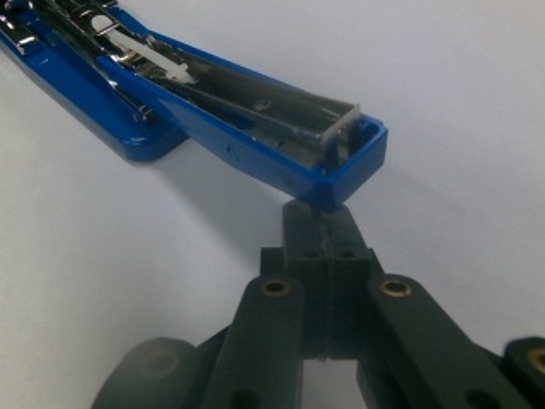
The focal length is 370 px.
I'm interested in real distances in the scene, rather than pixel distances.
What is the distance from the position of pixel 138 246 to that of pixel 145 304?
2.2cm

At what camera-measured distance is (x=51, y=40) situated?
17.0 centimetres

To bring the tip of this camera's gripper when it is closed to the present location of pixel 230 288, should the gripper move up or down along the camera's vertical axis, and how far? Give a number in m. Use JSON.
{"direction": "down", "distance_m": 0.022}

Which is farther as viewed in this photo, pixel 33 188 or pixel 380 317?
pixel 33 188

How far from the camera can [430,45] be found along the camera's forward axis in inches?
7.64

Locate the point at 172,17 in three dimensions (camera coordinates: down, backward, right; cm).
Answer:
(-10.4, -20.6, -5.5)

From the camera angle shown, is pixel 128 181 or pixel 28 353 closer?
pixel 28 353

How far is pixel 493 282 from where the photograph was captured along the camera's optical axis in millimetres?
126

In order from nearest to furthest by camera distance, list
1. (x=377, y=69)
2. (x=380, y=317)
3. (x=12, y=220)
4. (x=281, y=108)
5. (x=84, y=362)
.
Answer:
1. (x=380, y=317)
2. (x=281, y=108)
3. (x=84, y=362)
4. (x=12, y=220)
5. (x=377, y=69)

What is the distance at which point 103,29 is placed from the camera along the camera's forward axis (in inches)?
5.87

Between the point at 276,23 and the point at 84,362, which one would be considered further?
the point at 276,23

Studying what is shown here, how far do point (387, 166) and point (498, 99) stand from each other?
2.82 inches

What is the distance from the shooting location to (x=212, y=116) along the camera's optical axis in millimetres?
93

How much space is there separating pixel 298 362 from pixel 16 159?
156 millimetres

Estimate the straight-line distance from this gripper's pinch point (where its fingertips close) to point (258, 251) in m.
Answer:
0.03

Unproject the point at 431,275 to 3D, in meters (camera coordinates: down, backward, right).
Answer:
(0.025, -0.128, 0.056)

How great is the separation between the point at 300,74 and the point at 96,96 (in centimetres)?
9.4

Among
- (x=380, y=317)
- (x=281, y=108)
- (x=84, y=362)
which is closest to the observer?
(x=380, y=317)

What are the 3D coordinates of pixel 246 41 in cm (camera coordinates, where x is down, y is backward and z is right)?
(-8.6, -19.5, -1.4)

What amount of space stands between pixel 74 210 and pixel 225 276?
0.07 meters

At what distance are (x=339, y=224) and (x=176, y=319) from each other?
6.6cm

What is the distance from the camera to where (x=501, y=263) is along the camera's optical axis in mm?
130

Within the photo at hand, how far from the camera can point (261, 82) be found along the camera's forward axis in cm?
9.8

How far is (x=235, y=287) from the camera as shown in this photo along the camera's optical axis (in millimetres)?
126

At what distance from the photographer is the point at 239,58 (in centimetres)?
18.8

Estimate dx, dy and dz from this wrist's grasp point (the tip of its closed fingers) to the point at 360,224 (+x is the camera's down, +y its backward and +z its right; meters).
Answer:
(0.001, -0.026, 0.022)

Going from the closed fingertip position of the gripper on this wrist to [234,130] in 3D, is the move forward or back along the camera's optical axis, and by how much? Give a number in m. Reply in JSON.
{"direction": "back", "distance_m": 0.023}
